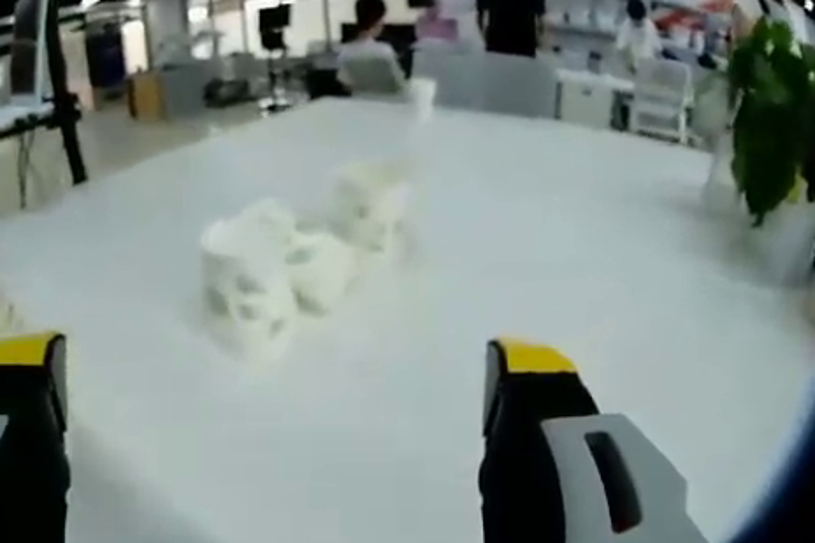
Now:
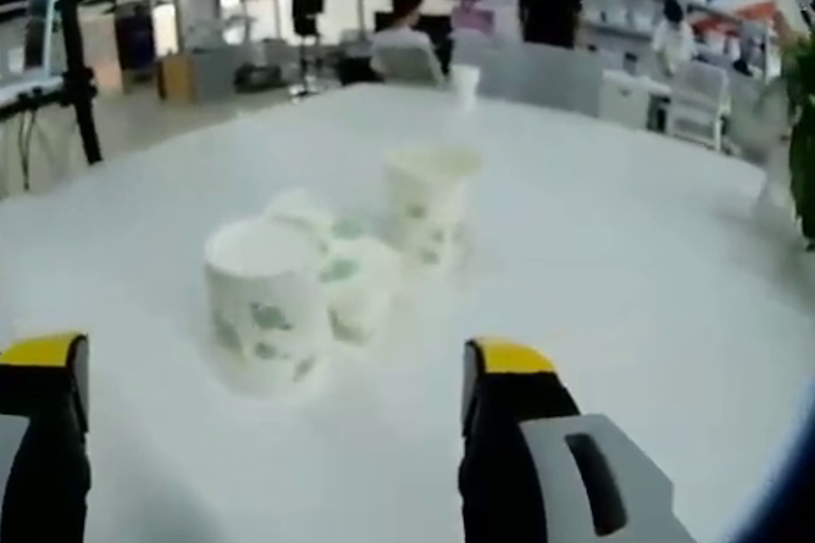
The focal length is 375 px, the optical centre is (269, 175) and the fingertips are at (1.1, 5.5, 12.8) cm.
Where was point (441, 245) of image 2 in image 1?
[384, 238]
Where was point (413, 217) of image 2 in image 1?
[359, 216]
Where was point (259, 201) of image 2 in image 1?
[235, 209]
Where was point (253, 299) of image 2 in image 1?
[239, 278]
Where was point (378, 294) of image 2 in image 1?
[333, 277]
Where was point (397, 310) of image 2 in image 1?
[349, 290]
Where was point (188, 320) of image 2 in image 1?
[185, 305]
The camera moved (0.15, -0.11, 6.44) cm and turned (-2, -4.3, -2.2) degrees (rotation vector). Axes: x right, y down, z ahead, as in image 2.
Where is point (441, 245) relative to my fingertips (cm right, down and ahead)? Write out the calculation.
In image 1: (384, 238)
Lens distortion: too large to triangulate
Estimated depth ≈ 24.1 cm
Right of the camera ≈ 12.1 cm
Down from the camera ≈ 4.9 cm
Offset = (right, down, depth) - fingertips = (12.1, 4.9, 24.1) - (1.1, 5.5, 12.8) = (11.0, -0.6, 11.3) cm
Would closing now pinch that exact spot? no
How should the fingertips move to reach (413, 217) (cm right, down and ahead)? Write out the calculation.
In image 1: (359, 216)
Lens distortion: too large to triangulate
Estimated depth ≈ 23.6 cm
Right of the camera ≈ 9.6 cm
Down from the camera ≈ 2.8 cm
Offset = (right, down, depth) - fingertips = (9.6, 2.8, 23.6) - (1.1, 5.5, 12.8) = (8.5, -2.7, 10.8) cm
Would closing now pinch that exact spot? no
